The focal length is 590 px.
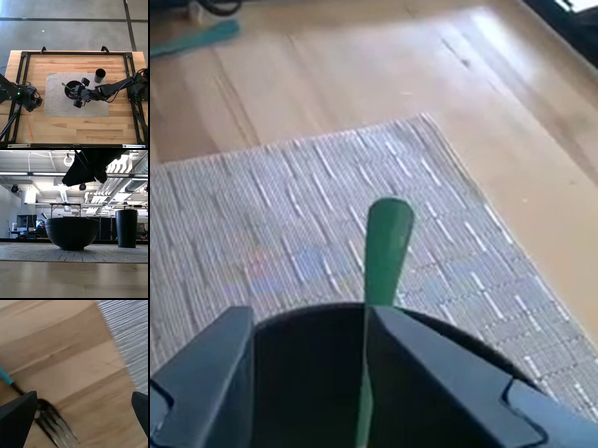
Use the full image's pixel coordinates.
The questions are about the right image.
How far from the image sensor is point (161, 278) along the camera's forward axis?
298mm

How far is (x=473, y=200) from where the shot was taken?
1.289 feet

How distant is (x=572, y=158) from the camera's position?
44.4 centimetres

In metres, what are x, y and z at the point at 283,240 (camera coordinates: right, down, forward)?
(-0.053, 0.009, 0.334)

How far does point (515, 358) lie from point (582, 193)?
14.9 centimetres

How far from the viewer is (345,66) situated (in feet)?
1.500

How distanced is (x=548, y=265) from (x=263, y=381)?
213 mm

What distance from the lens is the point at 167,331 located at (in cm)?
27.9

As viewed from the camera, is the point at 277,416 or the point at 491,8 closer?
the point at 277,416

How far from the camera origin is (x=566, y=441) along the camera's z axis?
0.065 m

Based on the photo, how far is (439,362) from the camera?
8.3 cm

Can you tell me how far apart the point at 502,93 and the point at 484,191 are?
0.114 m

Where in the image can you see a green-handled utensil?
(385, 293)

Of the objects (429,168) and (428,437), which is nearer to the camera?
(428,437)

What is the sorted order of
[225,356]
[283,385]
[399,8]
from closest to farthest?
[225,356]
[283,385]
[399,8]

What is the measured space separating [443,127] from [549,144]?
7.7 cm

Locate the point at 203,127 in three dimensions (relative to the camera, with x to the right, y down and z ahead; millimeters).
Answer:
(-113, -64, 379)

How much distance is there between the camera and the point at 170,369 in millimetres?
74
